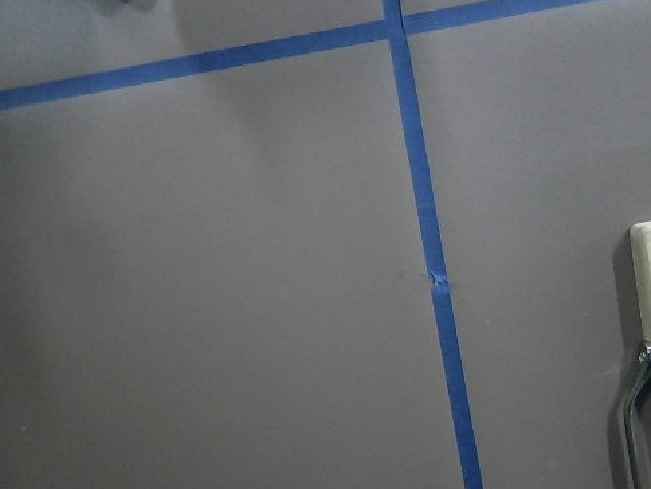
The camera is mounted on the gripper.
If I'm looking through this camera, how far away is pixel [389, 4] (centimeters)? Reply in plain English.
Seen from the camera, pixel [389, 4] lies at a depth of 32.5 centimeters.
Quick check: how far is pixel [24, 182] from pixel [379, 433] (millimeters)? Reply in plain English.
The distance from pixel [24, 182] to pixel [379, 433] is 236 millimeters.
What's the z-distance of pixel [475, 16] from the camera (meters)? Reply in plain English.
From the viewpoint of this photo, pixel [475, 16] is 0.322 meters away.
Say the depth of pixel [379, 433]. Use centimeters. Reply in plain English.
Pixel [379, 433] has a depth from the camera of 34.4 centimeters.
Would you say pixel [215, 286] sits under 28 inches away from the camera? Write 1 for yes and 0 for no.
1
